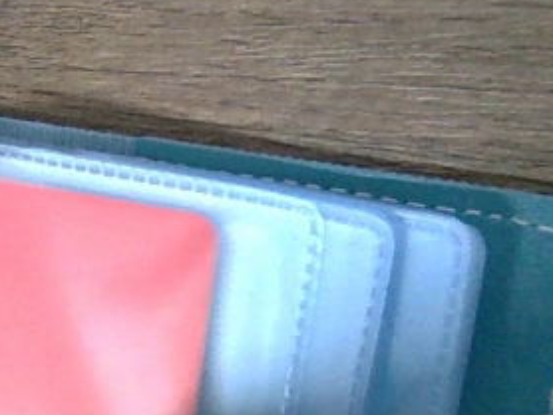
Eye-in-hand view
Give the depth of pixel (440, 118) relative to the camera.
[A] 1 cm
[B] 2 cm
[C] 4 cm
[D] 9 cm
Answer: [D]
Give the depth of pixel (201, 412) relative to the camera.
[A] 18 cm
[B] 9 cm
[C] 4 cm
Answer: [B]
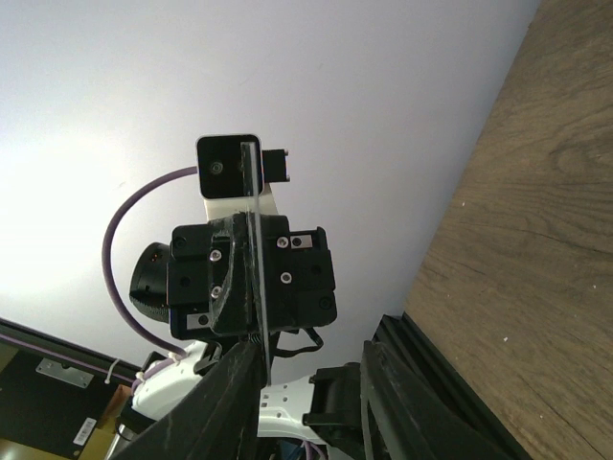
Give the depth of pixel (448, 264) relative to the camera.
[A] 27 cm
[B] 57 cm
Answer: [B]
Give the depth of pixel (17, 400) relative to the camera.
[A] 145 cm
[B] 76 cm
Answer: [B]
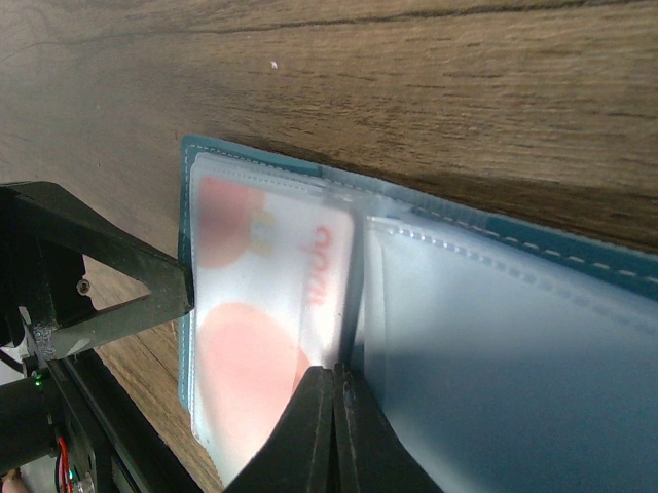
Give the depth of pixel (80, 368) relative to the camera.
[A] 56 cm
[B] 30 cm
[C] 104 cm
Answer: [B]
Give the depth of pixel (160, 392) relative to the camera.
[A] 10 cm
[B] 6 cm
[C] 19 cm
Answer: [C]
